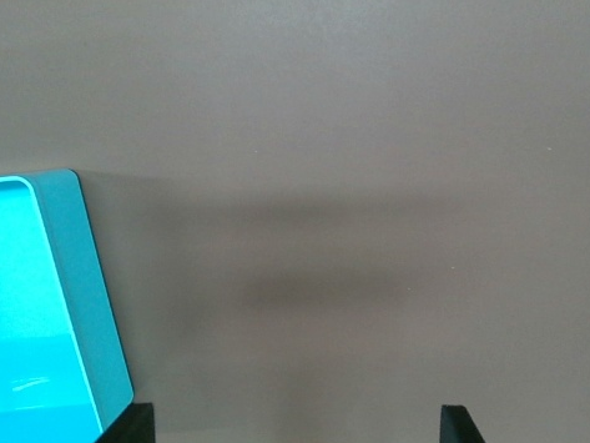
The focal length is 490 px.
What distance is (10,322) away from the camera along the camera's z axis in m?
0.612

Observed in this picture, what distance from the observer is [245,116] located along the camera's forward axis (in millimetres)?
532

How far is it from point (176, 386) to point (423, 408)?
32.3 centimetres

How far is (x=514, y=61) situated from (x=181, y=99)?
35.8cm

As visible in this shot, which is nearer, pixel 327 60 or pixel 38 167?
pixel 327 60

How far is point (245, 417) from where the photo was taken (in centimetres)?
63.7

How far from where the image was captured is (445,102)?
51.5 centimetres

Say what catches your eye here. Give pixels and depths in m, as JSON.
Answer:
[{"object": "turquoise tray", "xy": [84, 290], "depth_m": 0.536}]

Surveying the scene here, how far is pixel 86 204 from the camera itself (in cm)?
56.8

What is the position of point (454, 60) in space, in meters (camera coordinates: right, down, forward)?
(0.169, -0.170, 0.503)

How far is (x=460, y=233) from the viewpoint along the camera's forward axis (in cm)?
55.3

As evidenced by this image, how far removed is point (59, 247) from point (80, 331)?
0.090m

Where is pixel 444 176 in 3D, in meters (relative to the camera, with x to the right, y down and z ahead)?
(0.170, -0.051, 0.537)

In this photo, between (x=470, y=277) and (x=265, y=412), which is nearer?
(x=470, y=277)

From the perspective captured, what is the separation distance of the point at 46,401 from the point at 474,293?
562mm

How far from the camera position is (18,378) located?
2.074ft

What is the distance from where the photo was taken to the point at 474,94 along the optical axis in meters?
0.511
